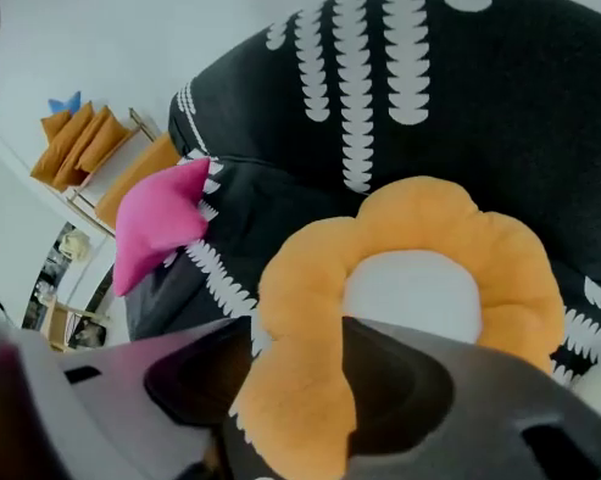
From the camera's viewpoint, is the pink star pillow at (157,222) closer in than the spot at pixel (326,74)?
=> no
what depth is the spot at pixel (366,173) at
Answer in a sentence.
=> Measured from the camera, the spot at pixel (366,173) is 0.259 m away.
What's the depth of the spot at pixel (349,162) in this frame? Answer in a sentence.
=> In this image, the depth of the spot at pixel (349,162) is roughly 0.267 m.
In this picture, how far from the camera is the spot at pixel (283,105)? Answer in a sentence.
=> The camera's distance to the spot at pixel (283,105) comes out to 0.277 m.
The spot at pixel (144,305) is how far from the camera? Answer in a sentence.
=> In camera coordinates, the spot at pixel (144,305) has a depth of 0.317 m.
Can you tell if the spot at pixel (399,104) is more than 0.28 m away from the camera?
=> no
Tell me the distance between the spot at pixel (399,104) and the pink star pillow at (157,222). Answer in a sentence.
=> distance from the spot at pixel (399,104) to the pink star pillow at (157,222) is roughly 0.424 m
